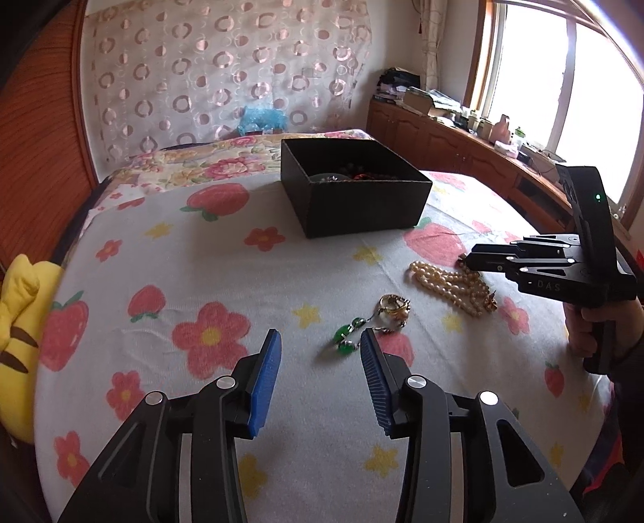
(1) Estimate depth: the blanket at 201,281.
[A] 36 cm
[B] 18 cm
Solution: B
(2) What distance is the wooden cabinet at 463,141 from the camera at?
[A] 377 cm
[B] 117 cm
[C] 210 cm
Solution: B
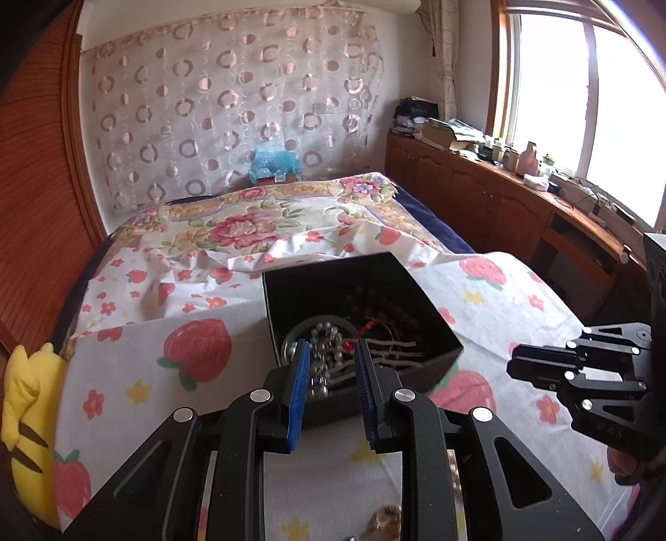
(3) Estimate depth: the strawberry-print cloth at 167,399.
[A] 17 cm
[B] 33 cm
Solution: A
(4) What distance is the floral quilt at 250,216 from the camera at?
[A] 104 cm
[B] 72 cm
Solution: A
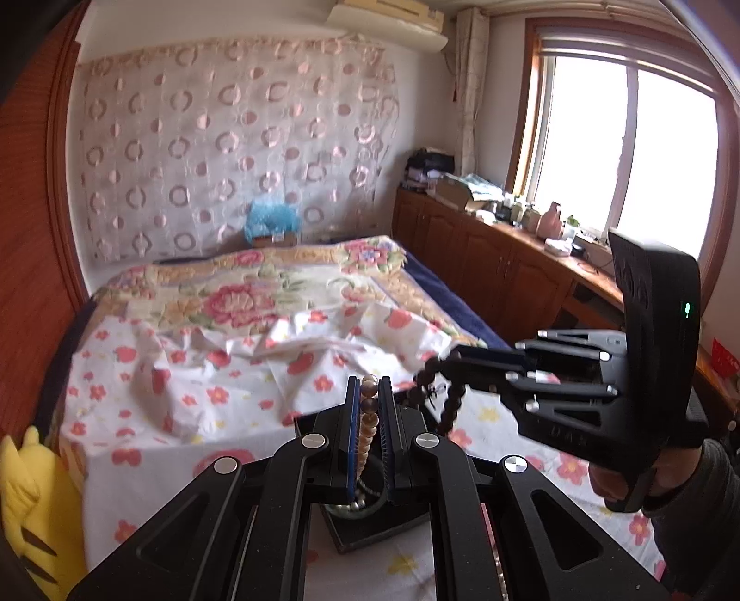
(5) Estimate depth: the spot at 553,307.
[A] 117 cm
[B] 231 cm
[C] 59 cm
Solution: A
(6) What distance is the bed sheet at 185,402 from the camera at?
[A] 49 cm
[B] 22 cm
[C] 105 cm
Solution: A
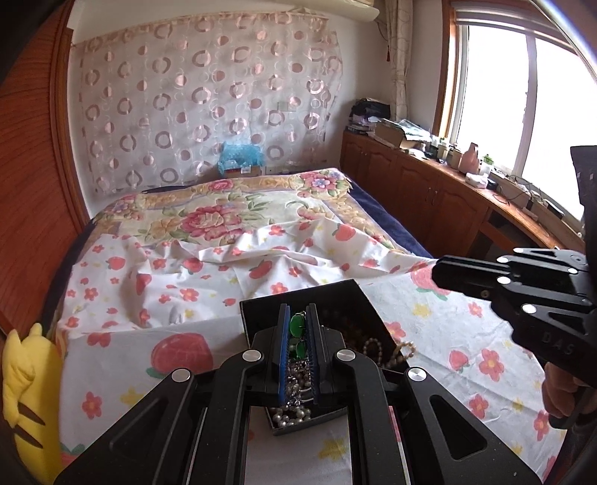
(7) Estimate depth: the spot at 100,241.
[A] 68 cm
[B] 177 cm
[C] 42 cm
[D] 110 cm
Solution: A
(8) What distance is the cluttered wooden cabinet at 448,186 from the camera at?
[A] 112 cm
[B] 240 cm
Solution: A
